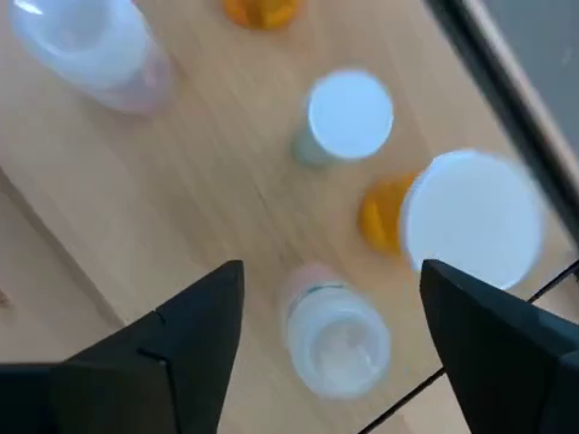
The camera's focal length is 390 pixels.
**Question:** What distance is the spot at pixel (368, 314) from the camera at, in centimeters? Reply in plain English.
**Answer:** The camera is separated from the spot at pixel (368, 314) by 12 centimeters.

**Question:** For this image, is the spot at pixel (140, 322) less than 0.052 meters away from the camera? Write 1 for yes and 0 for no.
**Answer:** 0

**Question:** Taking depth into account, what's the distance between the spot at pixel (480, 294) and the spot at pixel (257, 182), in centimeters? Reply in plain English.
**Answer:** The spot at pixel (480, 294) and the spot at pixel (257, 182) sit about 11 centimeters from each other.

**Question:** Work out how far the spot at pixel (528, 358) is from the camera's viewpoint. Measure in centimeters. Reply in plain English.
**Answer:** Measured from the camera, the spot at pixel (528, 358) is 6 centimeters away.

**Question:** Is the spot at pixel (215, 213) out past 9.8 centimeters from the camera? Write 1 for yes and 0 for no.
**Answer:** 1

